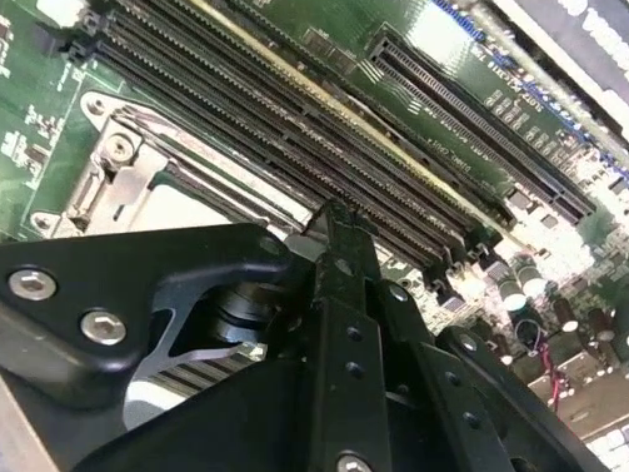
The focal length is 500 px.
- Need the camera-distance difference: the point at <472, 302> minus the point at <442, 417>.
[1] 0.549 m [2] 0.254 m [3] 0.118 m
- [3] 0.118 m
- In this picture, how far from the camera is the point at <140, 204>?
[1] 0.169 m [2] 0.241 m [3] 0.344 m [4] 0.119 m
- [1] 0.169 m
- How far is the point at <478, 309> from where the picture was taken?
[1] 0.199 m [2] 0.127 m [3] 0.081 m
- [1] 0.199 m
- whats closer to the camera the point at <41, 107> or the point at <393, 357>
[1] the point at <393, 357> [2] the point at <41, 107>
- [1] the point at <393, 357>
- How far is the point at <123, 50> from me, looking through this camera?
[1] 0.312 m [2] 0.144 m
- [2] 0.144 m
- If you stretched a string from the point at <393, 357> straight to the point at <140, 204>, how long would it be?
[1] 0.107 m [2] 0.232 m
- [1] 0.107 m
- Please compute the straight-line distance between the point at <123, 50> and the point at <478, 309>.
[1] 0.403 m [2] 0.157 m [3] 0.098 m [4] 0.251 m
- [2] 0.157 m
